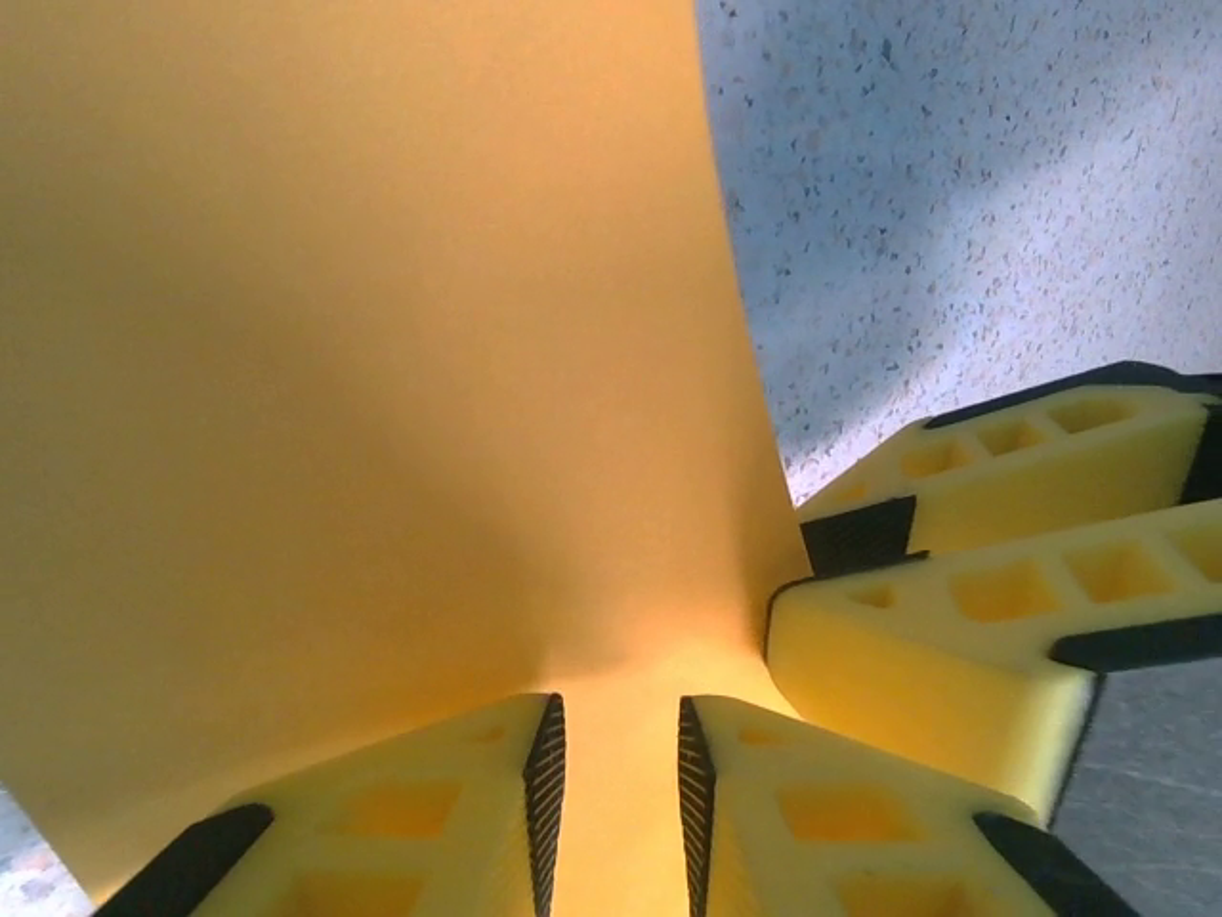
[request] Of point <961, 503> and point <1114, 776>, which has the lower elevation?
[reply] Point <961, 503>
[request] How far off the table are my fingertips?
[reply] Approximately 0.032 meters
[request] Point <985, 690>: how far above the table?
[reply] Approximately 0.065 meters
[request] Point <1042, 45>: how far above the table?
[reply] Approximately 0.000 meters
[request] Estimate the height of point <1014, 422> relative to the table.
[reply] Approximately 0.044 meters
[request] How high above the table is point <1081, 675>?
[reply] Approximately 0.073 meters
